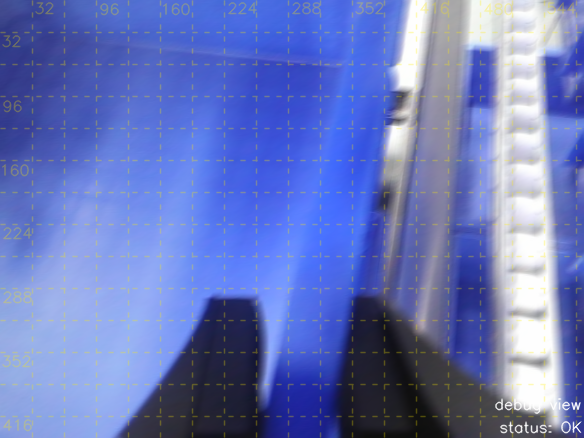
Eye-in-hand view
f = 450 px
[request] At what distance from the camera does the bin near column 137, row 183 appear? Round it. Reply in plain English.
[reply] The distance from the camera to the bin near column 137, row 183 is 31 cm.
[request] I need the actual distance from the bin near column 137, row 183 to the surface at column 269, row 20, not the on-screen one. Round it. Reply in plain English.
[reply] The actual distance between the bin near column 137, row 183 and the surface at column 269, row 20 is close to 15 cm.
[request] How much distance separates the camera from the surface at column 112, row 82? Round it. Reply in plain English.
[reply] From the viewpoint of this photo, the surface at column 112, row 82 is 36 cm away.
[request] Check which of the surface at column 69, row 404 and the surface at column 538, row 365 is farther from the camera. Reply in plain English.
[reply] Checking the surface at column 69, row 404 against the surface at column 538, row 365, the farther from the camera turns out to be the surface at column 538, row 365.
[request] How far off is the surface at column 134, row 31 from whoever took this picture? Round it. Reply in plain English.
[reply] The surface at column 134, row 31 has a depth from the camera of 37 cm.
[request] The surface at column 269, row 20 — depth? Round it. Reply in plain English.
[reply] Seen from the camera, the surface at column 269, row 20 lies at a depth of 32 cm.
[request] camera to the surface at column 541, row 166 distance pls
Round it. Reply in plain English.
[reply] The distance between the lens and the surface at column 541, row 166 is 40 cm.
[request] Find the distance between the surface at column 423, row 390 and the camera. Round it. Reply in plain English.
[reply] The estimated depth of the surface at column 423, row 390 from the camera is 8 cm.
